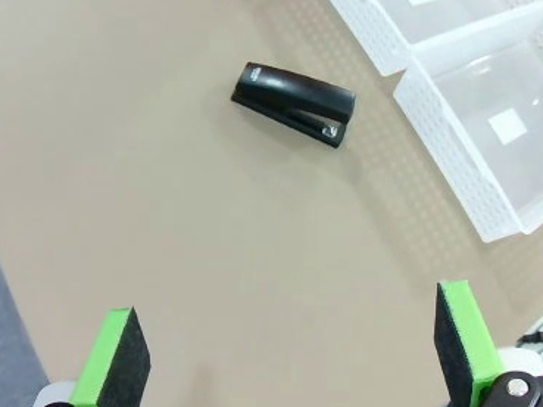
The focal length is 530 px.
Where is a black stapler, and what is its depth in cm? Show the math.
Pixel: (312, 106)
Opposite edges: (241, 74), (347, 121)
Apparent size = sqrt((347 - 241)^2 + (121 - 74)^2) = 116 px
Real size: about 11.0 cm
Distance from the camera = focal length * real size / apparent size = 530 * 11.0 / 116 = 50.3 cm
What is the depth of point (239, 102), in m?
0.530
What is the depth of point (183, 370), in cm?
42.3
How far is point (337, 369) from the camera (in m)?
0.445
